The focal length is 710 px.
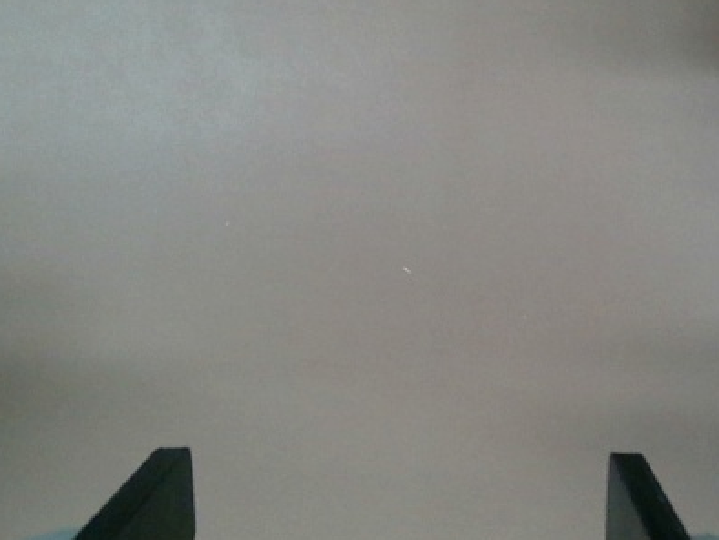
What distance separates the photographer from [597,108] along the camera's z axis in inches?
20.93

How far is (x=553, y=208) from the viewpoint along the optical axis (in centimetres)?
54.9

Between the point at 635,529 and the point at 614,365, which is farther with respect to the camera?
the point at 614,365

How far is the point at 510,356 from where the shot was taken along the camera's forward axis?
57.2 cm

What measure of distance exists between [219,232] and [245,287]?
0.049 meters

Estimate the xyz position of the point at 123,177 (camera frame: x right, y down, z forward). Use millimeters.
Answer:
(-190, -76, 599)

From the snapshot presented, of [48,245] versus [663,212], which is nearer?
[663,212]

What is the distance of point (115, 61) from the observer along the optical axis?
586mm

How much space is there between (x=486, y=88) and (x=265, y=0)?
18.9 cm

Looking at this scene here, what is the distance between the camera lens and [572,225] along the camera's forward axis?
548mm

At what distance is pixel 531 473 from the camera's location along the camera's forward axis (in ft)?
1.913

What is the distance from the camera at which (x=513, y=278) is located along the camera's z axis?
562 mm

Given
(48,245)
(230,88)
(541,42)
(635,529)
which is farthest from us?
(48,245)

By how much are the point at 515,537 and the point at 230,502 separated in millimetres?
240

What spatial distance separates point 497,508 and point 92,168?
43.4 centimetres

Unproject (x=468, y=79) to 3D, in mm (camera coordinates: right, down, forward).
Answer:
(86, -151, 544)

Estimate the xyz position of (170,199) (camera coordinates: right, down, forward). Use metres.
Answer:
(-0.152, -0.058, 0.596)

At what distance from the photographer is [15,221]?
619 millimetres

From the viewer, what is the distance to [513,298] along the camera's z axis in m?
0.564

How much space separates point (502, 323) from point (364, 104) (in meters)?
0.209

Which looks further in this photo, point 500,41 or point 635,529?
point 500,41

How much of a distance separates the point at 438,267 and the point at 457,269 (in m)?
0.015

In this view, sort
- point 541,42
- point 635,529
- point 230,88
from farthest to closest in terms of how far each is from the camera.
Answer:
point 230,88 → point 541,42 → point 635,529
